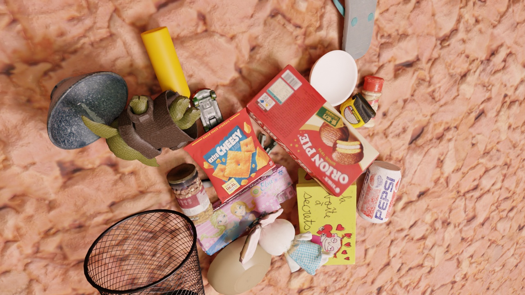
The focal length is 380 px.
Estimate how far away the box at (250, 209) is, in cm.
76.8
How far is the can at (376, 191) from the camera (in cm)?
90.2
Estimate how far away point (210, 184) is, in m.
0.733
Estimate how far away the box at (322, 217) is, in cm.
81.1
